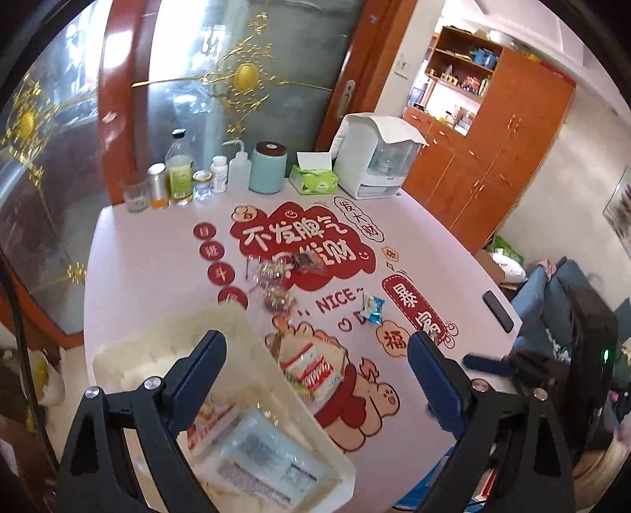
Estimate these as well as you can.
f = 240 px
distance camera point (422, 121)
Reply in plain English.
Estimated at 187.8 cm.

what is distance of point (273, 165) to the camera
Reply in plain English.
Somewhere near 62.0 cm.

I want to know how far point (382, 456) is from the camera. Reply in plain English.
Roughly 29.8 cm.

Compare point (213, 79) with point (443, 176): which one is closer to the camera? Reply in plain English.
Point (213, 79), by the look of it.

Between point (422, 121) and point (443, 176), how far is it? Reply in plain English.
About 59.0 cm.

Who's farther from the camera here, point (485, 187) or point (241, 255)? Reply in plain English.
That would be point (485, 187).

